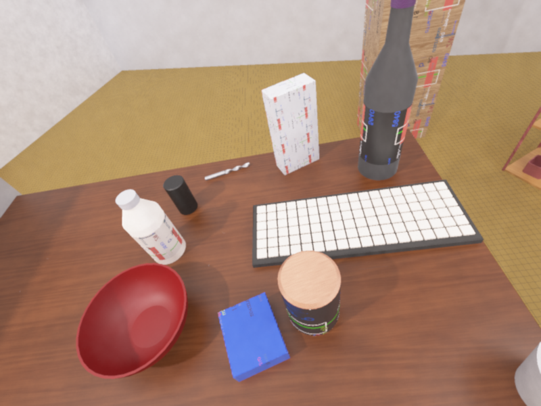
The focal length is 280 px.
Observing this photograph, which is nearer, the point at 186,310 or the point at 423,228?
the point at 186,310

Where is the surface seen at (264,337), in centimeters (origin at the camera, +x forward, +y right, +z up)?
(36.8, -0.8, -17.7)

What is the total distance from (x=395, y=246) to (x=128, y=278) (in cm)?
42.7

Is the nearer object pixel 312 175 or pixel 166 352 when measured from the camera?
pixel 166 352

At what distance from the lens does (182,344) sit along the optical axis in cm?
41.0

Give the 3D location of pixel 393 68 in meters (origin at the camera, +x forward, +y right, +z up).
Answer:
(0.399, 0.175, 0.192)

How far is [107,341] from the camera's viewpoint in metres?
0.411

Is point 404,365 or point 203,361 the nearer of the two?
point 404,365

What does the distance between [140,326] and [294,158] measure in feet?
1.336

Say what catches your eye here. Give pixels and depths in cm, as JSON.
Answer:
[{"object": "bottle", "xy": [151, 227], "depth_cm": 43.5}, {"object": "box", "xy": [252, 337], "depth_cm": 37.1}, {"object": "bowl", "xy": [132, 321], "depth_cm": 44.1}]

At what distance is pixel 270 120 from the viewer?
0.523 m

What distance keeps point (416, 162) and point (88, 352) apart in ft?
2.094

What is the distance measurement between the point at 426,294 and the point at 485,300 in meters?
0.072

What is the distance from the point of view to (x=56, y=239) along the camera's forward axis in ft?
1.954

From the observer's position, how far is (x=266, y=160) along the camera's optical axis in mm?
647

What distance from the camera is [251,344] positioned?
0.365 meters

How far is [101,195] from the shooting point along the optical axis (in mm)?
666

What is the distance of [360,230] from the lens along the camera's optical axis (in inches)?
18.27
